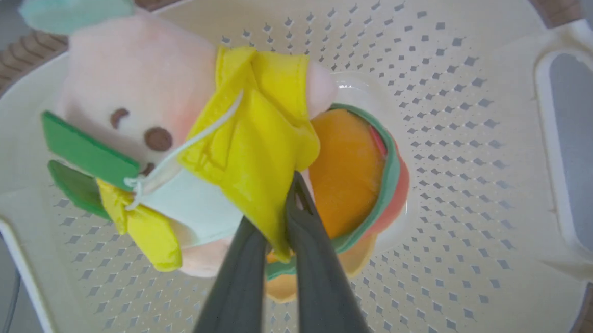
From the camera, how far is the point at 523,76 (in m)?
0.123

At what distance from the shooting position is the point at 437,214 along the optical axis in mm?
229

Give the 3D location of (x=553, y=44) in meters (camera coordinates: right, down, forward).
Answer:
(0.112, -0.053, 0.105)

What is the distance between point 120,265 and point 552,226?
0.918ft

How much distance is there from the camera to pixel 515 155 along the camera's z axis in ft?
0.468

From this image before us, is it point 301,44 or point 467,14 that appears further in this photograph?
point 301,44

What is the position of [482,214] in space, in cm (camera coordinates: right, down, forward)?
(13.1, 3.4, 17.7)

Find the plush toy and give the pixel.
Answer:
(193,129)

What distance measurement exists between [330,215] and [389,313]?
0.139 meters

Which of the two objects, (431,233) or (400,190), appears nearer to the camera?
(400,190)

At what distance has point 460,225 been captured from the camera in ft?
0.661

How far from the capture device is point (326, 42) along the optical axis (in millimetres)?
173

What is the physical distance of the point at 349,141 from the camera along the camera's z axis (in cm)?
12.9

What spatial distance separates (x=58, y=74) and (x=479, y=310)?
0.279m

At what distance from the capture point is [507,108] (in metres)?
0.138

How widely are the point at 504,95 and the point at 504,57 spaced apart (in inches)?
0.83

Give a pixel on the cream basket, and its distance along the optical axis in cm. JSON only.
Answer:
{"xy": [447, 139], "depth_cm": 19.6}

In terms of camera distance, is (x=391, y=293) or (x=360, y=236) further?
(x=391, y=293)

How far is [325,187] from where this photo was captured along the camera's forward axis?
12.1cm
